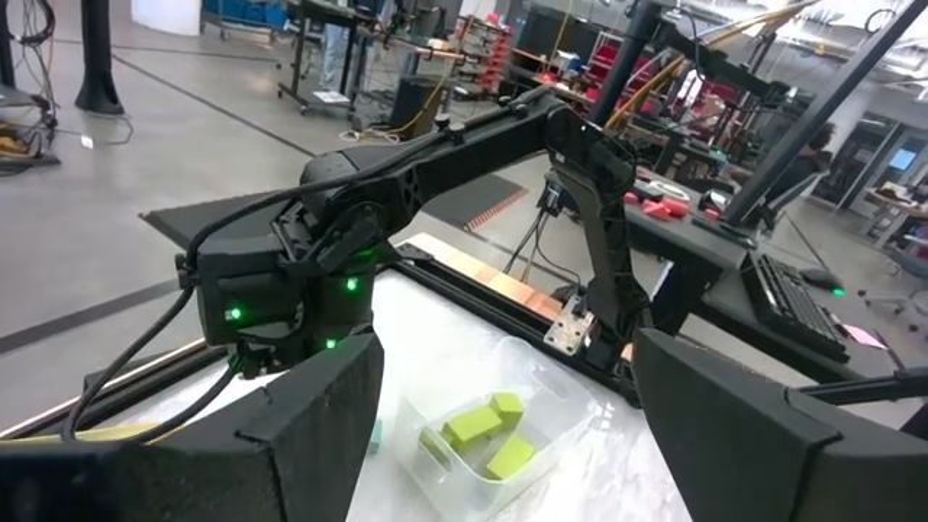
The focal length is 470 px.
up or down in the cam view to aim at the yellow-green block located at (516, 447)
down
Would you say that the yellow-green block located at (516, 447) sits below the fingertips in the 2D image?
yes
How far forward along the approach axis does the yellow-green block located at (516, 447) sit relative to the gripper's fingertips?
29.2 centimetres
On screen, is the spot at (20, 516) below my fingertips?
yes
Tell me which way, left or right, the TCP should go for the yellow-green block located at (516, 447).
right
